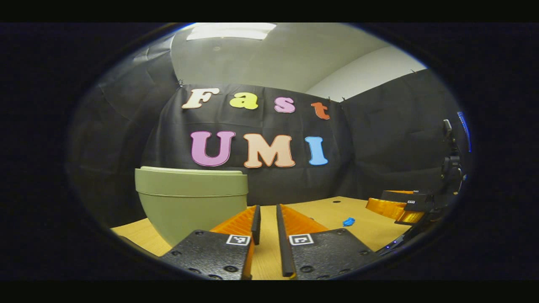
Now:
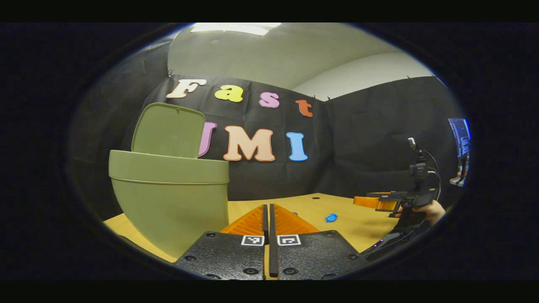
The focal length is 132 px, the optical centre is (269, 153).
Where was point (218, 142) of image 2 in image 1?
[238, 150]
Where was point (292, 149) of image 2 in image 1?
[312, 153]
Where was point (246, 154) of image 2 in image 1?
[266, 160]
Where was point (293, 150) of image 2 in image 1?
[313, 154]
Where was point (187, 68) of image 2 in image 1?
[197, 77]
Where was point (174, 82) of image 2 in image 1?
[187, 92]
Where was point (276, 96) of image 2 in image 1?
[291, 100]
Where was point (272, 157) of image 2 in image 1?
[292, 163]
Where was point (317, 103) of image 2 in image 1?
[332, 104]
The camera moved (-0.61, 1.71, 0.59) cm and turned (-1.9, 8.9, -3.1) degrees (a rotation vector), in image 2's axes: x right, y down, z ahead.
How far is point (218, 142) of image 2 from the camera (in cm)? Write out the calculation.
In image 1: (238, 150)
Lens distortion: small
Without the rotation = (238, 150) rotated by (1.9, -8.9, 3.1) degrees = (216, 143)
Parallax in x = 216 − 218 = -2 px, too small to triangulate
Depth ≈ 78.1 cm
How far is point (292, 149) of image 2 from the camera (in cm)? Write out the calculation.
In image 1: (312, 153)
Lens distortion: small
Without the rotation = (312, 153) rotated by (1.9, -8.9, 3.1) degrees = (290, 150)
Parallax in x = 290 − 292 = -2 px, too small to triangulate
Depth ≈ 95.5 cm
